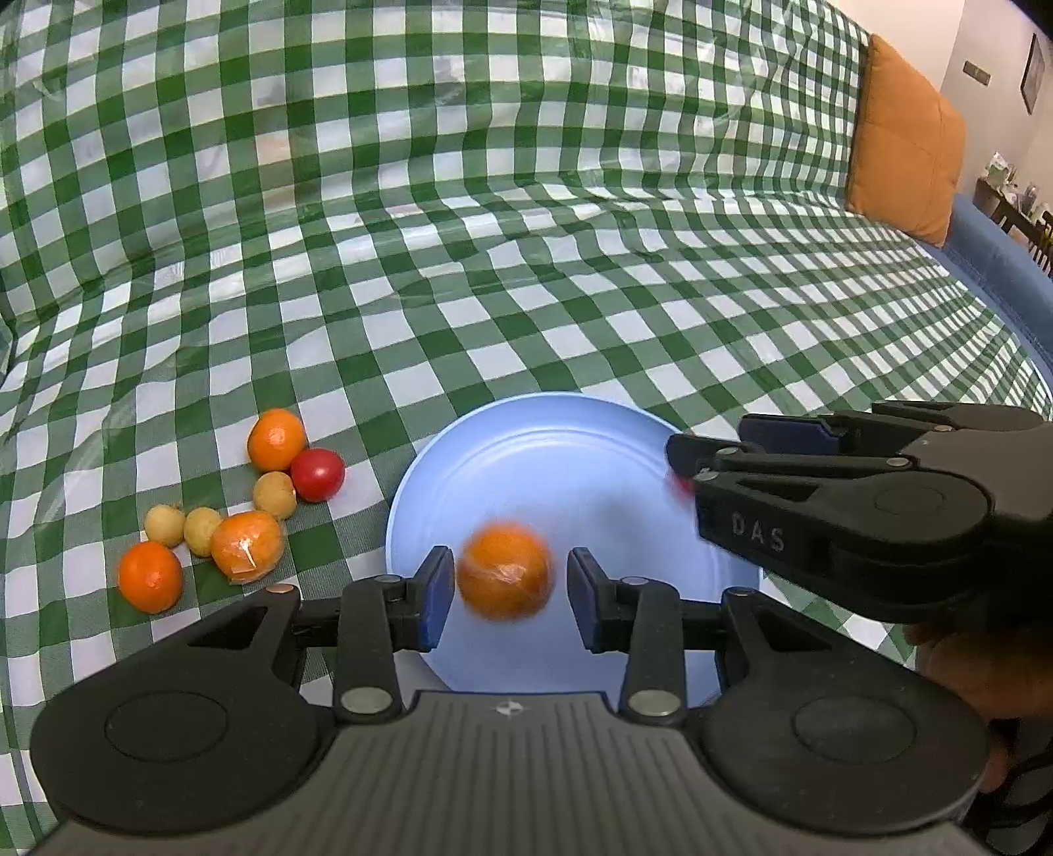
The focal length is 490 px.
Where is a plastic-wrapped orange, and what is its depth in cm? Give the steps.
Location: (502, 565)
Opposite edges: (495, 523), (511, 619)
Apparent size = sqrt((511 - 495)^2 + (619 - 523)^2) = 97 px
Real size: about 3.0 cm
Distance from the camera = focal length * real size / apparent size = 490 * 3.0 / 97 = 15.2 cm
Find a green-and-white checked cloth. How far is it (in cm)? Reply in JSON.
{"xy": [378, 221], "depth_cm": 43.4}
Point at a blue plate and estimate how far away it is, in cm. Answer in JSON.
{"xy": [568, 465], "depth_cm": 29.3}
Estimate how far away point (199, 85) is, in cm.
28.2
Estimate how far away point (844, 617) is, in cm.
24.6
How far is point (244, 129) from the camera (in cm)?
34.0
